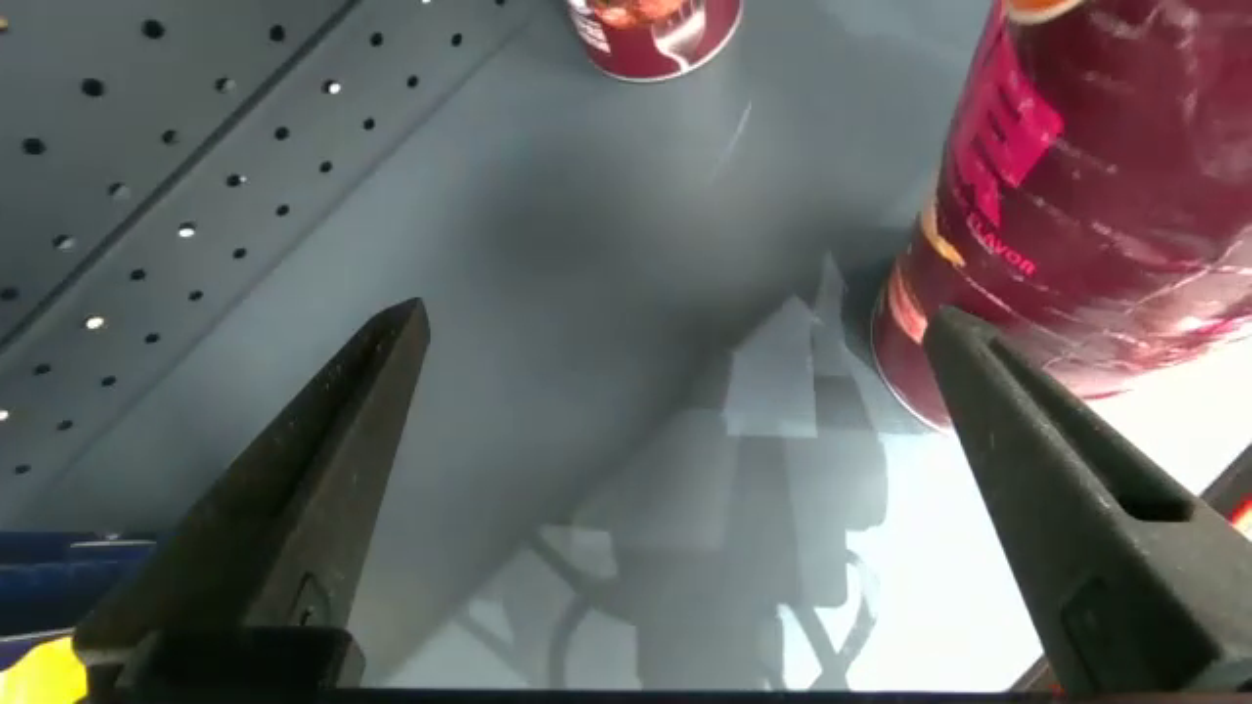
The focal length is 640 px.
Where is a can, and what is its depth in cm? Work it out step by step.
Pixel: (650, 38)
Edges: (581, 41), (728, 41)
Apparent span = 728 - 581 = 147 px
Actual span ≈ 5.2 cm
Distance = focal length * actual span / apparent span = 640 * 5.2 / 147 = 22.6 cm
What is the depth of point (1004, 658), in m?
0.159
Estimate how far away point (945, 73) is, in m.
0.208
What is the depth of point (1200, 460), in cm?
16.3
